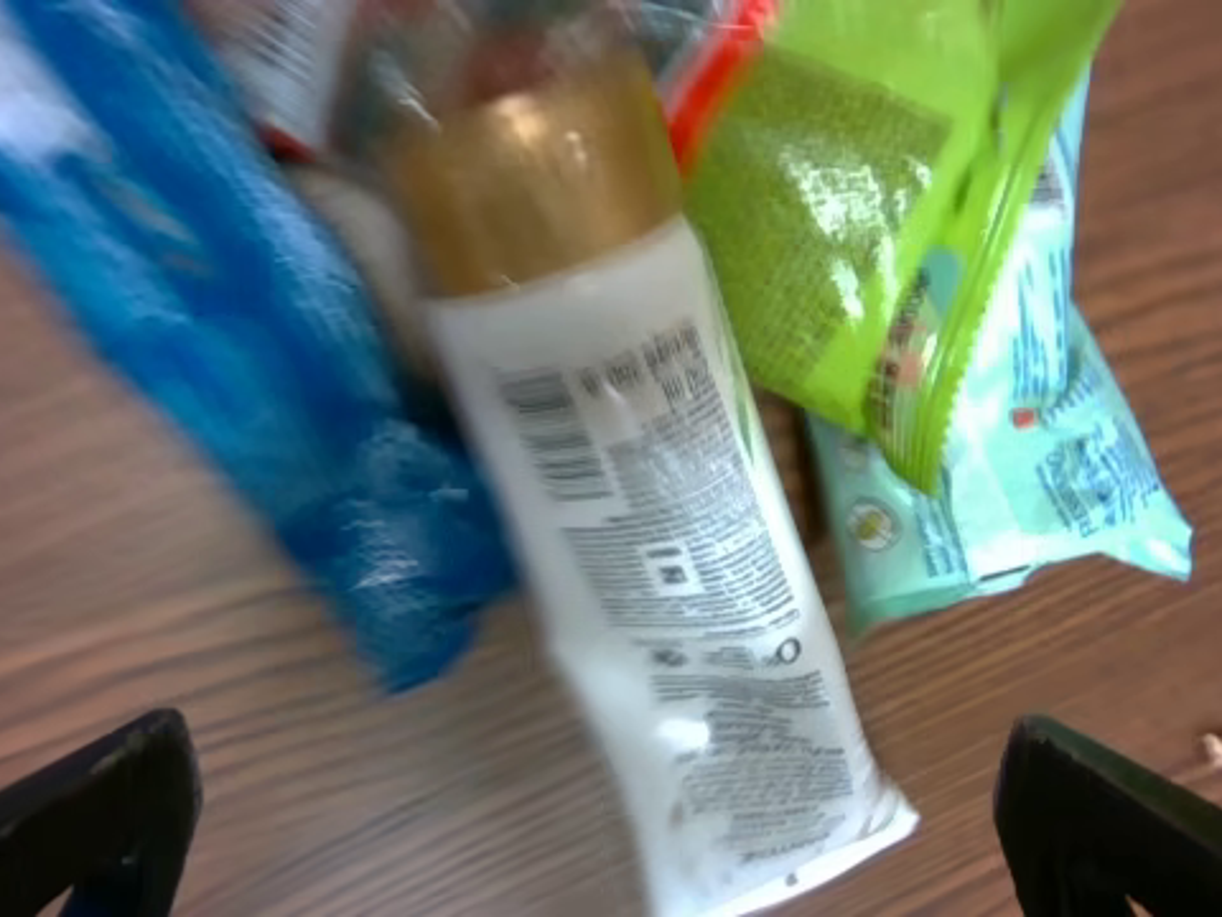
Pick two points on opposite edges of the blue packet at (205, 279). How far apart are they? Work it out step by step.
Actual span: about 4.9 cm
Edge pixels: (104, 360), (302, 203)
Span in pixels = sqrt((302 - 104)^2 + (360 - 203)^2) = 253 px
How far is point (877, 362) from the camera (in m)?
0.15
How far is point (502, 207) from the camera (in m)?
0.12
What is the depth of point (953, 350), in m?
0.15
